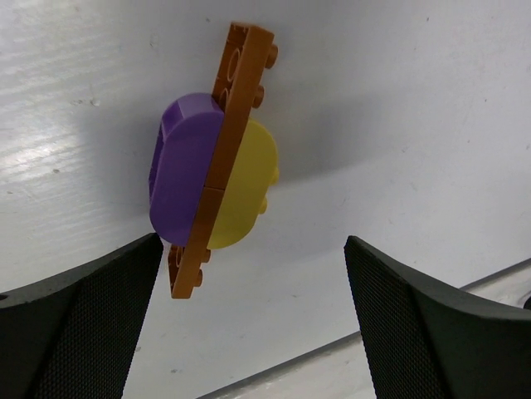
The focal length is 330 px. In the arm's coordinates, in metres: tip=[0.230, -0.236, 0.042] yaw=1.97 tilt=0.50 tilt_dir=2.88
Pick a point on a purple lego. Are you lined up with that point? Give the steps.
Purple lego: at (191, 125)
Where the gripper would land: (247, 232)
Gap right in the image ≈ -0.022 m
Gap up in the image ≈ 0.053 m
Image right, in the arm's axes = (cos(yaw), sin(yaw)) = (cos(1.97), sin(1.97)) = (-0.389, 0.921)
Image up, in the arm's axes = (-sin(yaw), cos(yaw)) = (-0.921, -0.389)
Move = gap right * image right + gap up * image up = -0.022 * (-0.389, 0.921) + 0.053 * (-0.921, -0.389) = (-0.040, -0.041) m
New position = tip + move = (0.230, -0.236) + (-0.040, -0.041) = (0.190, -0.277) m
Length of the move = sqrt((-0.040)^2 + (-0.041)^2) = 0.057 m
Lined up (within 0.02 m)? 0.057 >= 0.02, so no
